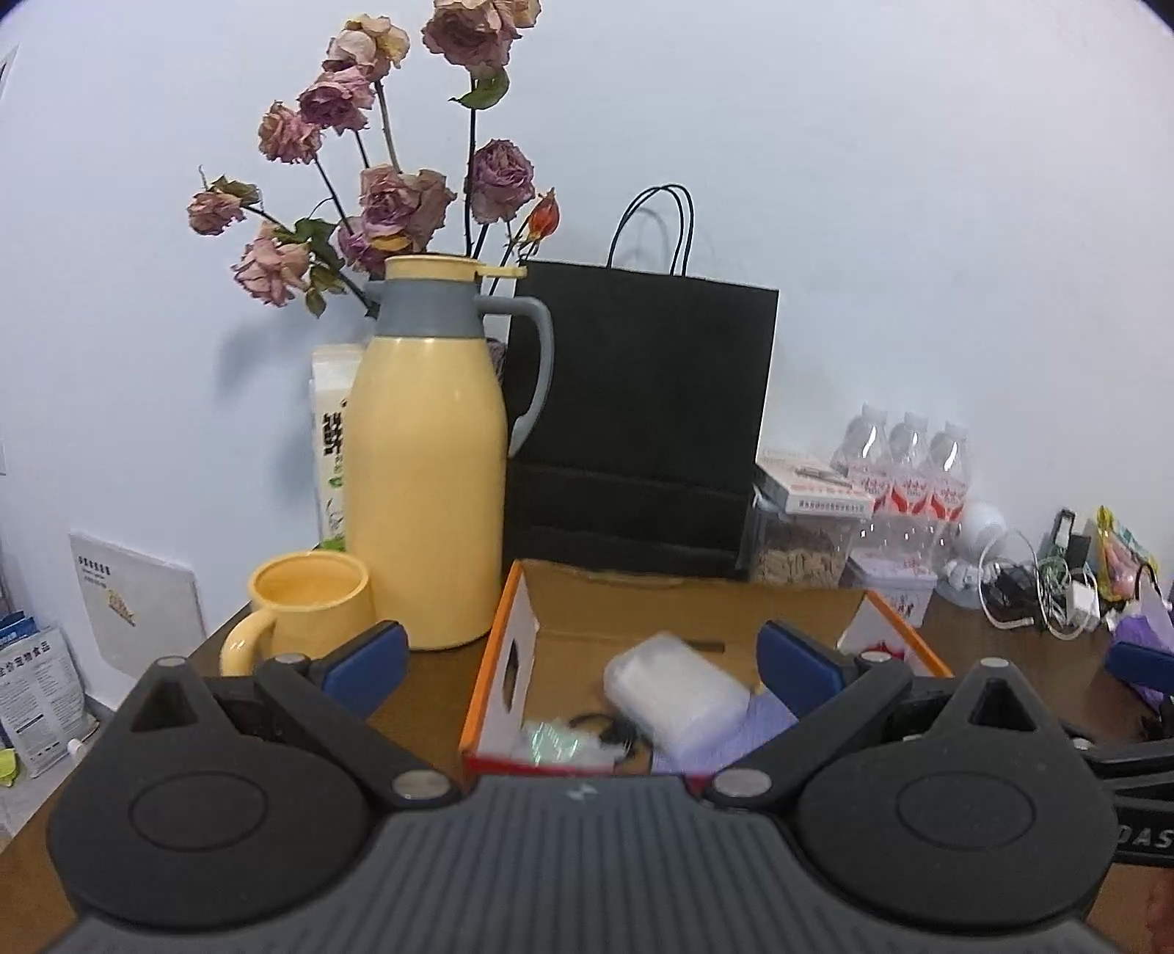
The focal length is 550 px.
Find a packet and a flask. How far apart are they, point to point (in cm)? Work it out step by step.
Packet: at (671, 686), depth: about 33.9 cm
Flask: at (425, 470), depth: about 39.5 cm
Difference in the image plane: about 22.5 cm
Depth difference = 39.5 - 33.9 = 5.6 cm
Total distance = sqrt(difference in the image plane^2 + depth difference^2) = sqrt(22.5^2 + 5.6^2) = 23.2 cm
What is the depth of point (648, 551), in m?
0.553
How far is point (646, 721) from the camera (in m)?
0.327
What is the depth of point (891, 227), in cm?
53.7
